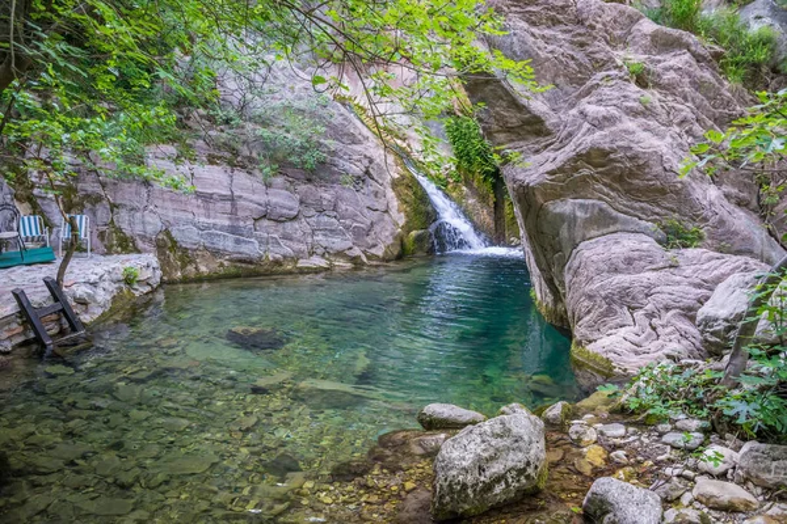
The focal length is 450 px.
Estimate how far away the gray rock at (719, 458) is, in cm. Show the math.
Edges: (700, 455), (734, 467)
Actual size ≈ 23.2 cm
Size in pixels = √((734 - 700)² + (467 - 455)²) = 36 px
Depth = focal length × actual size / size in pixels = 450 × 23.2 / 36 = 290.0 cm
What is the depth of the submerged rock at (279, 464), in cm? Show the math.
Edges: (266, 470), (296, 459)
Actual size ≈ 30.0 cm
Size in pixels = √((296 - 266)² + (470 - 459)²) = 32 px
Depth = focal length × actual size / size in pixels = 450 × 30.0 / 32 = 421.9 cm
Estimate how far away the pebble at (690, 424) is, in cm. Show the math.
Edges: (674, 424), (710, 425)
Actual size ≈ 26.9 cm
Size in pixels = √((710 - 674)² + (425 - 424)²) = 36 px
Depth = focal length × actual size / size in pixels = 450 × 26.9 / 36 = 336.2 cm
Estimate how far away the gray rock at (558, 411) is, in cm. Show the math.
Edges: (541, 413), (571, 413)
Actual size ≈ 27.1 cm
Size in pixels = 571 - 541 = 30 px
Depth = focal length × actual size / size in pixels = 450 × 27.1 / 30 = 406.5 cm
